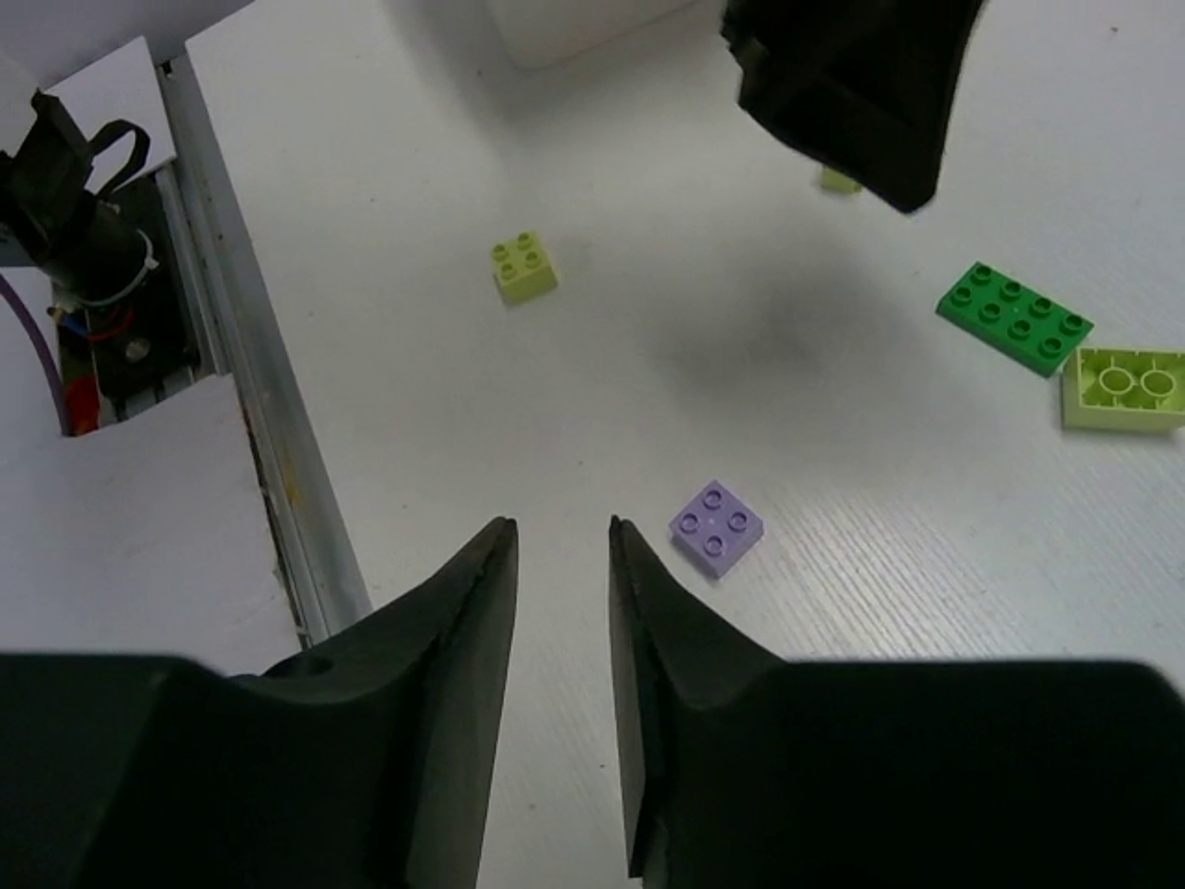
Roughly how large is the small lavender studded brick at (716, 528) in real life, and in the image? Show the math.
True size ~ 3.5 cm
Opposite edges: (690, 556), (742, 503)
Apparent size = sqrt((742 - 690)**2 + (556 - 503)**2) = 74 px
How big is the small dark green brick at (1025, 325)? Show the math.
True size ~ 6.1 cm
Opposite edges: (958, 285), (1071, 352)
Apparent size = sqrt((1071 - 958)**2 + (352 - 285)**2) = 131 px
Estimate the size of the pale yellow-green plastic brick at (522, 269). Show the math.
True size ~ 3.7 cm
Opposite edges: (510, 240), (534, 297)
Apparent size = sqrt((534 - 510)**2 + (297 - 240)**2) = 62 px
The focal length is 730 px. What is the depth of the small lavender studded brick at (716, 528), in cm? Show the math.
Distance from the camera = focal length * true size / apparent size = 730 * 3.5 / 74 = 34.5 cm
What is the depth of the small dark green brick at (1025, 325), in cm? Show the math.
Distance from the camera = focal length * true size / apparent size = 730 * 6.1 / 131 = 34.0 cm
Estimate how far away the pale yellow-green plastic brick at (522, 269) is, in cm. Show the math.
Distance from the camera = focal length * true size / apparent size = 730 * 3.7 / 62 = 43.6 cm
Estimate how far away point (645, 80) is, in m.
0.495
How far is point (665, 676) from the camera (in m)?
0.071
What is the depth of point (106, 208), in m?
0.482
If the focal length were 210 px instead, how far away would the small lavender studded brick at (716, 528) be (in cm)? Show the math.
Distance from the camera = focal length * true size / apparent size = 210 * 3.5 / 74 = 9.9 cm
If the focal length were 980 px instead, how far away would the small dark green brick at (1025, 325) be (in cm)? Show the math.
Distance from the camera = focal length * true size / apparent size = 980 * 6.1 / 131 = 45.6 cm
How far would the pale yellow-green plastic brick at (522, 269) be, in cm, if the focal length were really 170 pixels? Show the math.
Distance from the camera = focal length * true size / apparent size = 170 * 3.7 / 62 = 10.1 cm
